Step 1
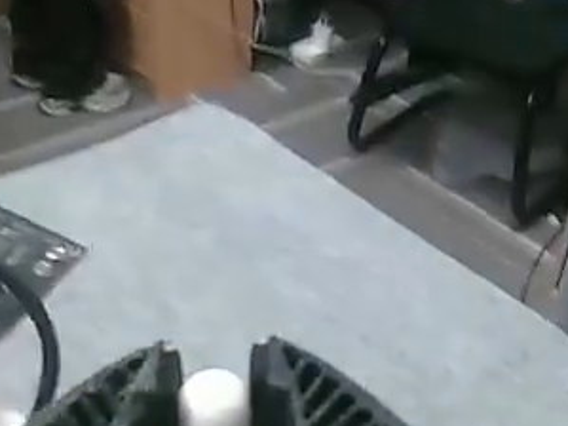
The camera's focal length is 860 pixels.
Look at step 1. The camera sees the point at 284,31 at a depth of 2.23 meters.
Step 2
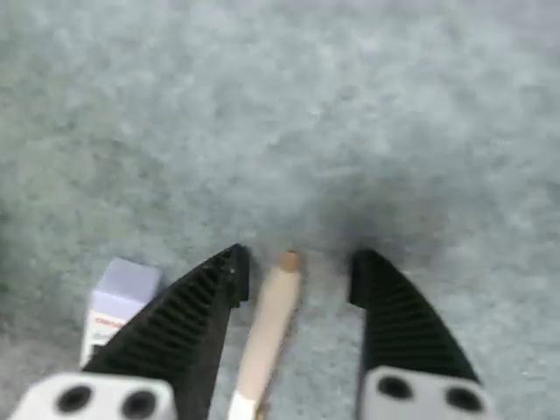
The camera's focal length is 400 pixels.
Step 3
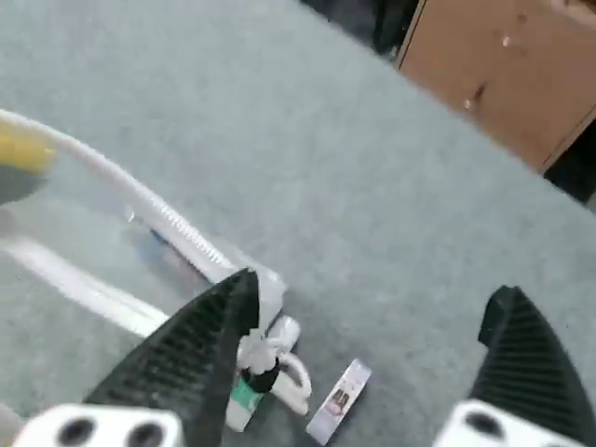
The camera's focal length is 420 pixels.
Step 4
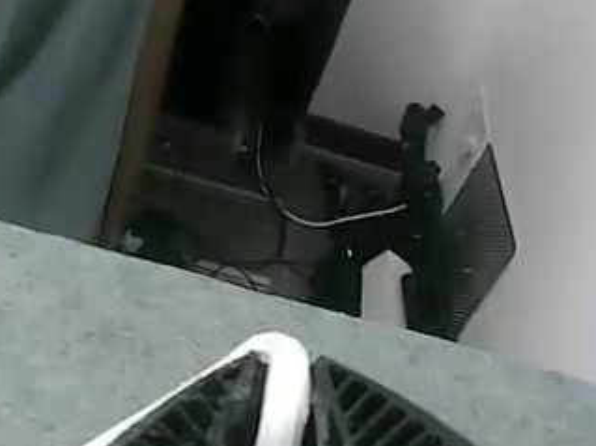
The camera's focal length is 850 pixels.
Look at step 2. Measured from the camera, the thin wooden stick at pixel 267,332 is 0.12 meters away.
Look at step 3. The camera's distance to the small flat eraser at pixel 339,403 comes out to 0.29 meters.
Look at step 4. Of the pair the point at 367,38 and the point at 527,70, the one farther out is the point at 367,38.
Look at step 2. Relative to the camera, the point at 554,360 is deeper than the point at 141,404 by 0.06 meters.
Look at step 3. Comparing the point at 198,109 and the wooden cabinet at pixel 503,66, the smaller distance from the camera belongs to the point at 198,109.
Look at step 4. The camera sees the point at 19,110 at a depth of 0.99 meters.
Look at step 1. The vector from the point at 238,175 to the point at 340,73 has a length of 1.42 meters.
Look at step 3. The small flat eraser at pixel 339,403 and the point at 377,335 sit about 0.07 meters from each other.
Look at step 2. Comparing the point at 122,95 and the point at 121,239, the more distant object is the point at 121,239.
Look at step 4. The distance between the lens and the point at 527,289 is 1.23 meters.
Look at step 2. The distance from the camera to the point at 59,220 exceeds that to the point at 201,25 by 0.03 meters.
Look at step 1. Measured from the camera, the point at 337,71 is 2.08 meters away.
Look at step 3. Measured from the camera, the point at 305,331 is 0.33 meters away.
